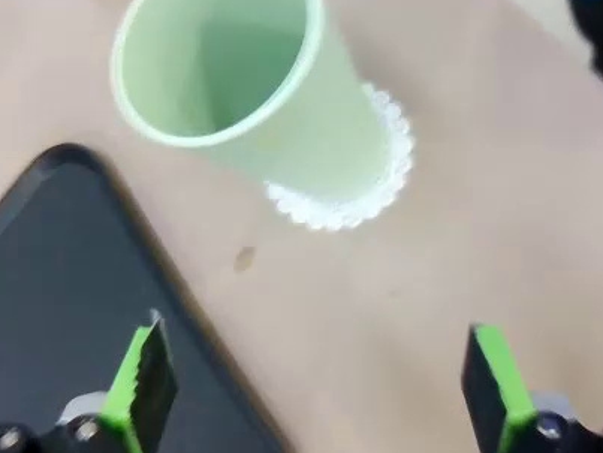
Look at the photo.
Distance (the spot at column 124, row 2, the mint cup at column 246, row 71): 22.3 centimeters
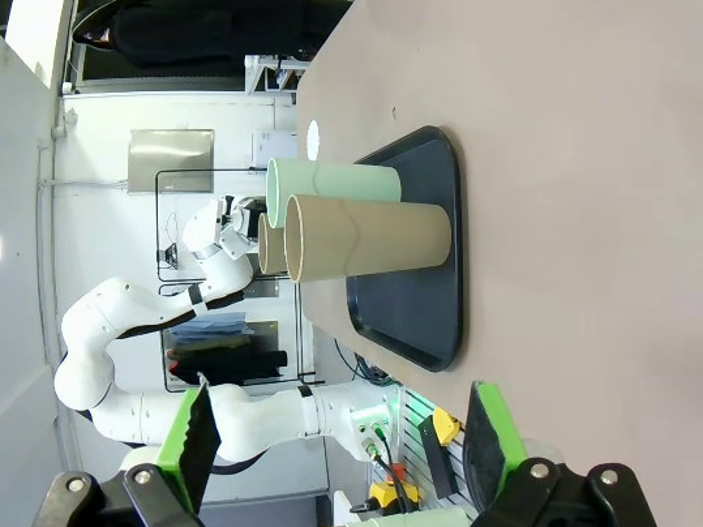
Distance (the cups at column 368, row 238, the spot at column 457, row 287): 10.0 centimeters
